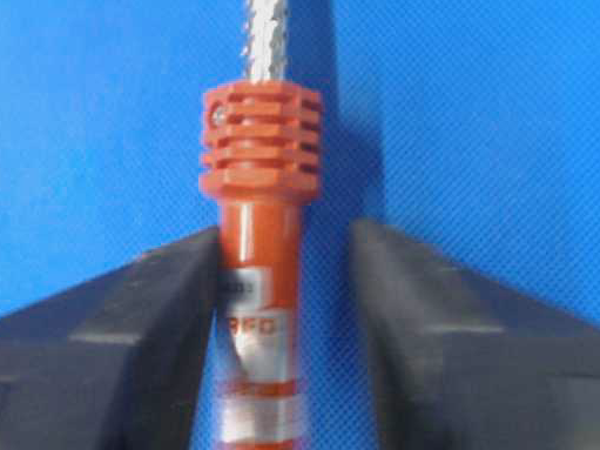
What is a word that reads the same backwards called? It is called a palindrome.
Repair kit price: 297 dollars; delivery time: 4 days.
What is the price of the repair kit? The repair kit costs 297 dollars.
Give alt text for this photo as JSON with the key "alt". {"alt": "An orange tool with a ribbed collar and a metal shaft on a blue textured surface, between two blurry dark gripper fingers"}
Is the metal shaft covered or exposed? Exposed at the top
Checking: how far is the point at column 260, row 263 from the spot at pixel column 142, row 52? Approximately 5.8 cm
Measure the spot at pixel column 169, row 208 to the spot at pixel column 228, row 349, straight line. Approximately 3.6 cm
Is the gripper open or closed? The gripper is open, with a gap between its two fingers.
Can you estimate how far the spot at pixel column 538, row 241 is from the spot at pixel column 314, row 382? Approximately 5.3 cm
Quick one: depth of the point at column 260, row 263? Approximately 14.4 cm
